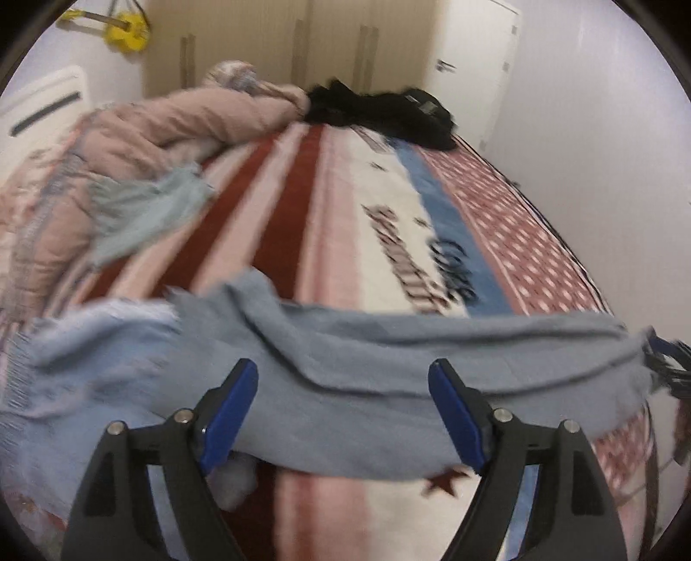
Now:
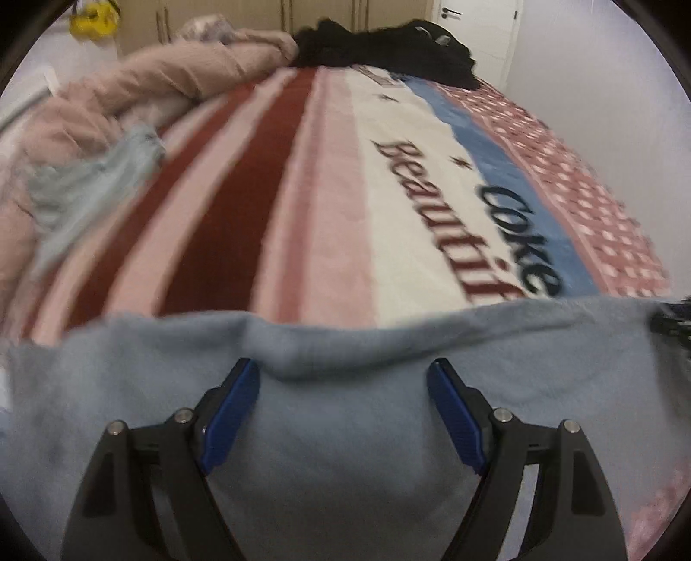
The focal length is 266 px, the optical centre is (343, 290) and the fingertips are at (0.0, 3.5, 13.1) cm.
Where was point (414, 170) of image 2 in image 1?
[390, 229]
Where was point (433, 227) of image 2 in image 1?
[397, 266]
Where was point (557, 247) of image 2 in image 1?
[481, 278]
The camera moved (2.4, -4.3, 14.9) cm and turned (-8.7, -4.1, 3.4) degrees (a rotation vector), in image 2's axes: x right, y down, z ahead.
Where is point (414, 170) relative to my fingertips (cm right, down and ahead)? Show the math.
Same point in image 1: (390, 229)
Lens distortion: too large to triangulate
Depth by eye: about 24.5 cm
Right of the camera: about 7.3 cm
Down from the camera: about -12.3 cm
From the fingertips = (right, down, depth) - fingertips = (7.3, -12.3, 24.5) - (0.0, 3.5, 13.1) = (7.3, -15.8, 11.4) cm
Is that point where the fingertips would close? no
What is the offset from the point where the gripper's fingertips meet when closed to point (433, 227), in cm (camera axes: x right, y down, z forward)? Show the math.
Same point in image 1: (397, 266)
Lens distortion: too large to triangulate
Depth by eye: about 19.9 cm
Right of the camera: about 7.1 cm
Down from the camera: about -5.1 cm
From the fingertips = (right, down, depth) - fingertips = (7.1, -5.1, 19.9) - (0.0, 3.5, 13.1) = (7.1, -8.6, 6.8) cm
Is that point where the fingertips would close? no
